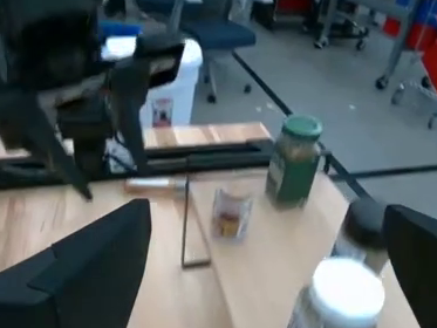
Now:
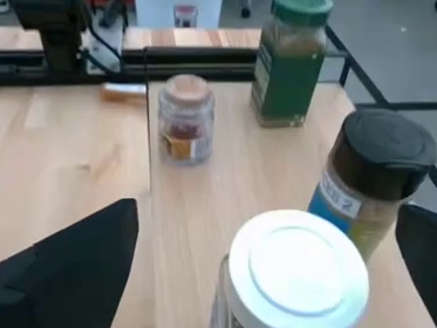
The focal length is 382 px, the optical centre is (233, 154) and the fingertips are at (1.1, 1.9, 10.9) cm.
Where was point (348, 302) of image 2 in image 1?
[375, 300]
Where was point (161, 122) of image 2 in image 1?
[214, 212]
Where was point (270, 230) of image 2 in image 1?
[331, 269]
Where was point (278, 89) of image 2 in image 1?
[290, 183]
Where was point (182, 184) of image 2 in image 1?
[233, 257]
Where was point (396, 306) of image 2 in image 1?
[392, 324]
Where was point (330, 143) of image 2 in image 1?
[335, 217]
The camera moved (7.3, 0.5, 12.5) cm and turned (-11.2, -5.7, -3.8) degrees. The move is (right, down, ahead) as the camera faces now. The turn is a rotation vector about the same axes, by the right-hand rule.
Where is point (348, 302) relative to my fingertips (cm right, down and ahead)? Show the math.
Same point in image 1: (375, 300)
Lens distortion: small
Corrected for the turn = (375, 300) rotated by (11.2, 5.7, 3.8) degrees = (403, 233)
Shift in y = 233 - 302 = -69 px
Pixels from centre = 233 - 154 = 79 px
Depth = (focal length * move down - pixels from centre * move ahead) / shift = (382 * 0.5 - 79 * 12.5) / (-69) = (191 - 987.5) / (-69) = -796.5 / (-69) = 11.5 cm
Right of the camera = (x - centre x) * depth / focal length = (348 - 233) * 11.5 / 382 = 3.5 cm
Down from the camera = (y - centre y) * depth / focal length = (302 - 154) * 11.5 / 382 = 4.5 cm
Offset = (right, down, depth) - fingertips = (3.5, 4.5, 11.5) - (1.1, 1.9, 10.9) = (2.4, 2.6, 0.6) cm
Would the fingertips close on that exact spot? no
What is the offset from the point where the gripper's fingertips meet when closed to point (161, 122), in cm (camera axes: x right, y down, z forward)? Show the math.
Same point in image 1: (214, 212)
Lens distortion: small
Corrected for the turn = (214, 212) rotated by (11.2, 5.7, 3.8) degrees = (251, 137)
Shift in x = 251 - 161 = 90 px
Pixels from centre = 251 - 233 = 18 px
Depth = (focal length * move right - pixels from centre * move ahead) / shift = (382 * 7.3 - 18 * 12.5) / 90 = (2788.6 - 225) / 90 = 2563.6 / 90 = 28.5 cm
Right of the camera = (x - centre x) * depth / focal length = (161 - 233) * 28.5 / 382 = -5.4 cm
Down from the camera = (y - centre y) * depth / focal length = (122 - 154) * 28.5 / 382 = -2.4 cm
Offset = (right, down, depth) - fingertips = (-5.4, -2.4, 28.5) - (1.1, 1.9, 10.9) = (-6.5, -4.3, 17.6) cm
Would the fingertips close on that exact spot? no
